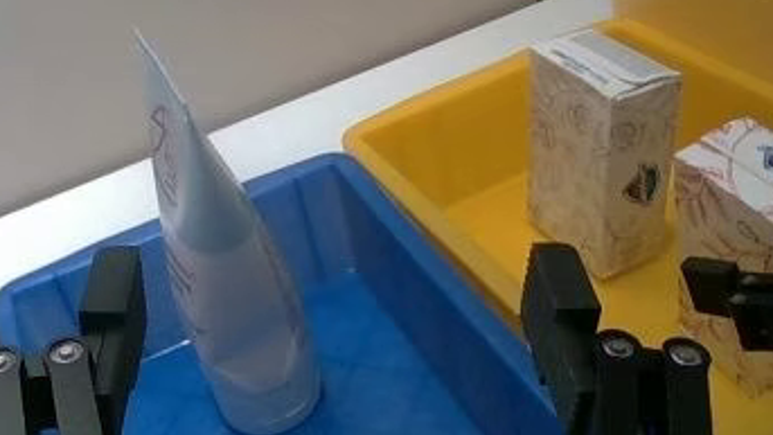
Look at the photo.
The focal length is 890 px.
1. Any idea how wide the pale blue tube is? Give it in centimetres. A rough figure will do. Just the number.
4
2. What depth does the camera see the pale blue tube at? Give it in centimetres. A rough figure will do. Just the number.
32
